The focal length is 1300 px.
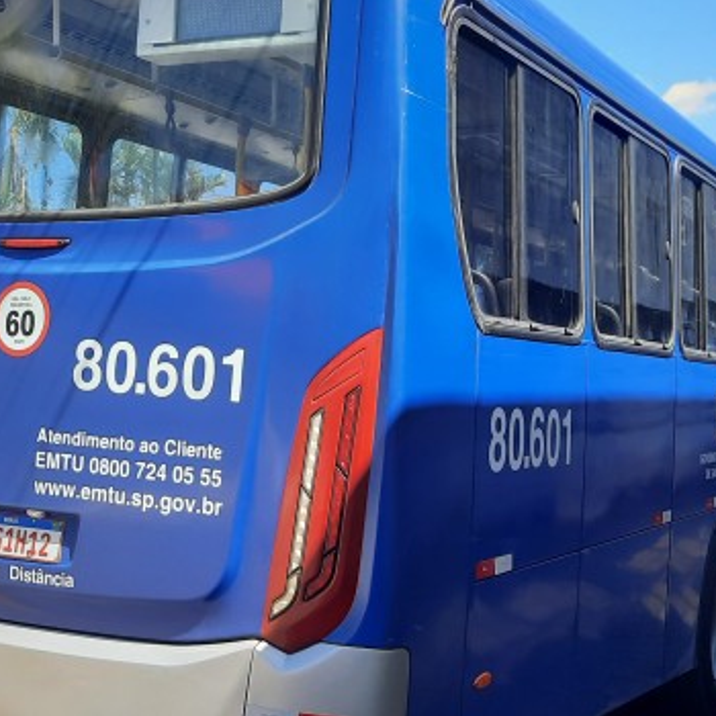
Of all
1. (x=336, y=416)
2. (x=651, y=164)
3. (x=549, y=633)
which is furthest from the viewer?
(x=651, y=164)

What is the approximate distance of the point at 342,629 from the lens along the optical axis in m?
3.46

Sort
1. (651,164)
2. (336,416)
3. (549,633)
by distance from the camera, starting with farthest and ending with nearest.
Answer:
(651,164) > (549,633) > (336,416)

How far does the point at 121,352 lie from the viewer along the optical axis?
3764 mm

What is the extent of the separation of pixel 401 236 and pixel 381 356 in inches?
13.3

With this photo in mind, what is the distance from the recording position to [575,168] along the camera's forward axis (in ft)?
15.8

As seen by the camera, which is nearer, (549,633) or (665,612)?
(549,633)

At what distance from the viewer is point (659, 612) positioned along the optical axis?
583 cm

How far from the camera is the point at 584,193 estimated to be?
4874 millimetres

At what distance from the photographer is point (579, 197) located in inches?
190

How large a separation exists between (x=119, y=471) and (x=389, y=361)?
858mm

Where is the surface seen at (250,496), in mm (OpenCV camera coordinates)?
(-292, 373, 3546)

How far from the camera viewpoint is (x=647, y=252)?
5.59 meters

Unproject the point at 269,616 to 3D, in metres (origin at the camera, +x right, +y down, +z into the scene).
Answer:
(-0.24, 0.69, 3.51)

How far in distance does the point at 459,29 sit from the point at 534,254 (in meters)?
0.86

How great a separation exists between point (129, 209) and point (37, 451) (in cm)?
77

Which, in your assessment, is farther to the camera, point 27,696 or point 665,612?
point 665,612

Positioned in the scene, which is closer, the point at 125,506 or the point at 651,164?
the point at 125,506

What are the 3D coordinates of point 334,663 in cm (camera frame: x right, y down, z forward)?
(-6, 80, 344)

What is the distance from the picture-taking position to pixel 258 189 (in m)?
3.73

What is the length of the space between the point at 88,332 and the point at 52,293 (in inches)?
7.8

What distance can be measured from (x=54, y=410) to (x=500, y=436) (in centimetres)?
137

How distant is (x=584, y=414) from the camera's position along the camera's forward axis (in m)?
4.79
